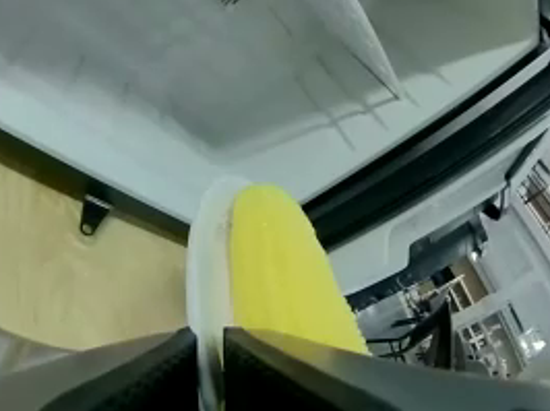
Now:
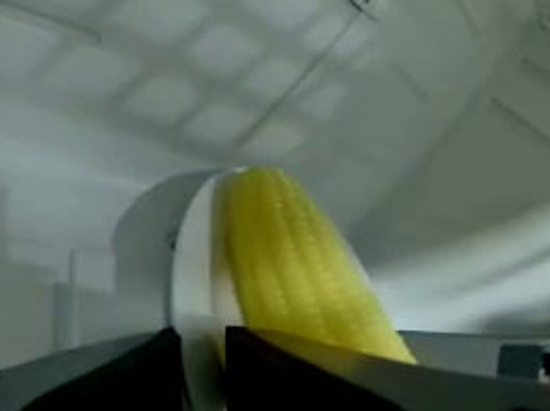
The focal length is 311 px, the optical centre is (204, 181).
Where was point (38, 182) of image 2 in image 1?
[81, 32]
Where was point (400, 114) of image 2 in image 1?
[243, 63]
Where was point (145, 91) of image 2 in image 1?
[130, 14]
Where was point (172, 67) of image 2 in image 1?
[142, 8]
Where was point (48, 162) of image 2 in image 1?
[87, 27]
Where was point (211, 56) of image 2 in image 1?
[156, 9]
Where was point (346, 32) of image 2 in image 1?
[214, 15]
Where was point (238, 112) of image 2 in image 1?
[163, 34]
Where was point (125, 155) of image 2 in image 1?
[115, 36]
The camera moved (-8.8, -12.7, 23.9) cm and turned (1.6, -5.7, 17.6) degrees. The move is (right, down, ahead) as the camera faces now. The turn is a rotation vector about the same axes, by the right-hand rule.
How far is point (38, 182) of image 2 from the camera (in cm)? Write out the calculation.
In image 1: (81, 32)
Lens distortion: too large to triangulate
Estimated depth ~ 13.6 cm
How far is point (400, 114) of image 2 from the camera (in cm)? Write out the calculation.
In image 1: (243, 63)
Lens distortion: too large to triangulate
Estimated depth ~ 19.2 cm
